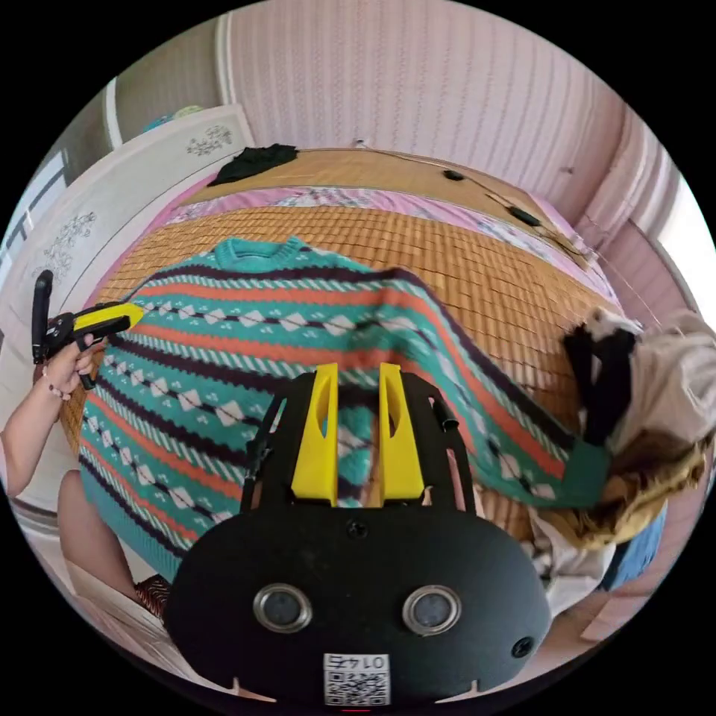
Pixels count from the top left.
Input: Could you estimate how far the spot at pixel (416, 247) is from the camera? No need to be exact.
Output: 40 cm
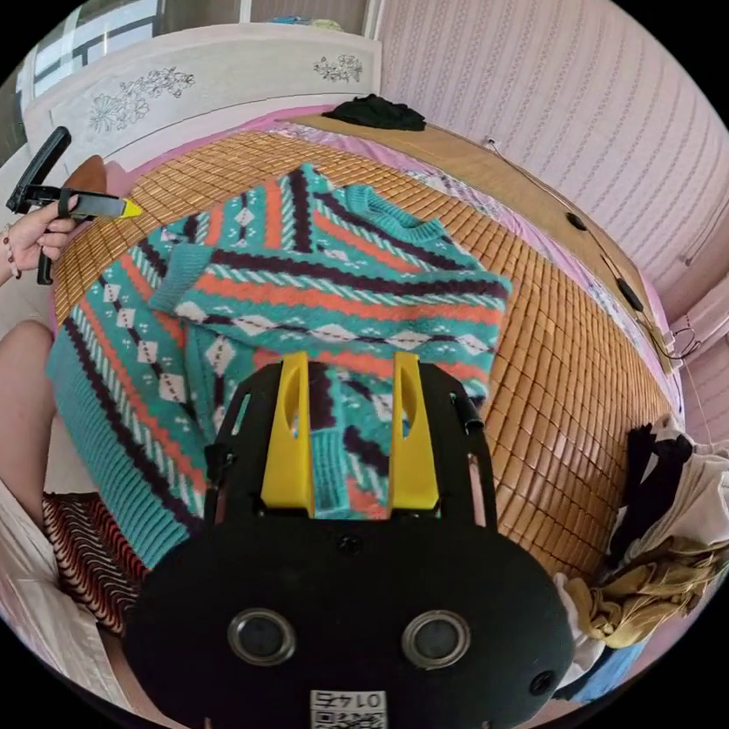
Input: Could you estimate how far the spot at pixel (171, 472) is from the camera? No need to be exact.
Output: 18 cm
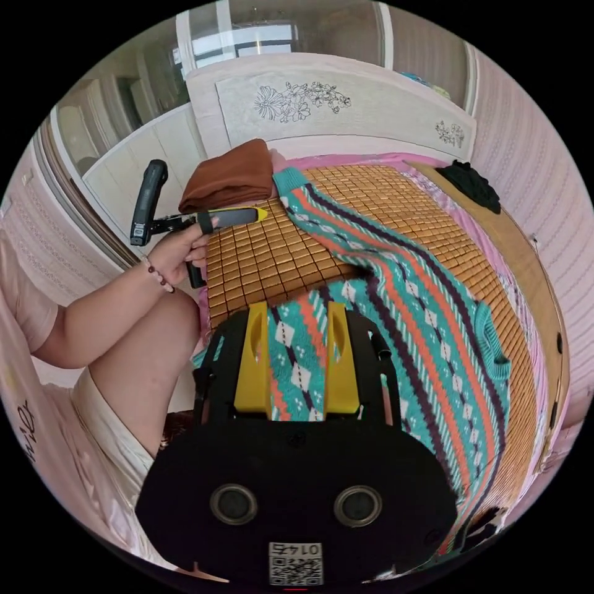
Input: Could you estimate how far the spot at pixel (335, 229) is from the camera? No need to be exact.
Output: 40 cm
